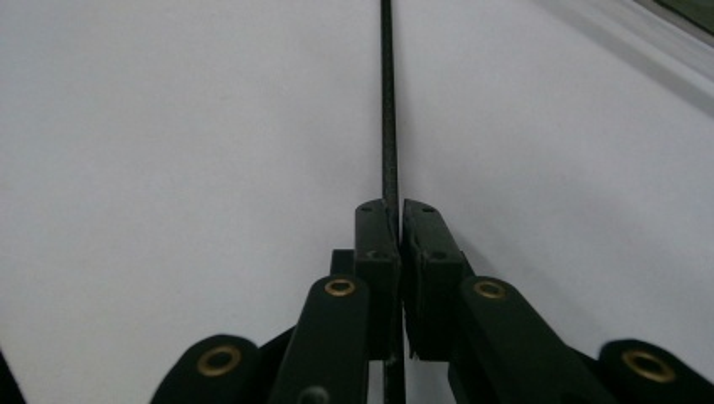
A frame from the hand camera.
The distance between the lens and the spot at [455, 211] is 12.3 cm.
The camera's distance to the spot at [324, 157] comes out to 13.4 cm.
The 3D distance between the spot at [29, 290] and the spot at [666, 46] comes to 25.1 cm.
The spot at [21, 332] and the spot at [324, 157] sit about 11.2 cm from each other.
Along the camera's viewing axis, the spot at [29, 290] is 12.0 cm out.
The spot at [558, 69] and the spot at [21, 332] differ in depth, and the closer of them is the spot at [21, 332].
